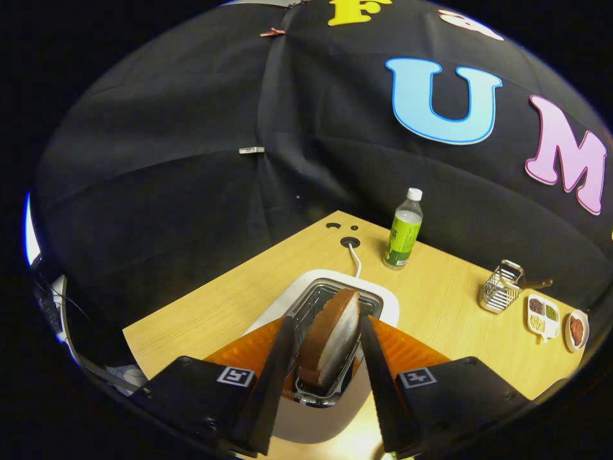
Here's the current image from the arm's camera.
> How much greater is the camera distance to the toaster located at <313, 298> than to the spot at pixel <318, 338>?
Around 117 mm.
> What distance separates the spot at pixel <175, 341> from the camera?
Around 267 mm.
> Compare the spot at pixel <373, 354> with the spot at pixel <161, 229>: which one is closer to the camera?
The spot at pixel <373, 354>.
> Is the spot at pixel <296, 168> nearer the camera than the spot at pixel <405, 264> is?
No.
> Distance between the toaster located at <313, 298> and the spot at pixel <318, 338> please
Around 119 mm.
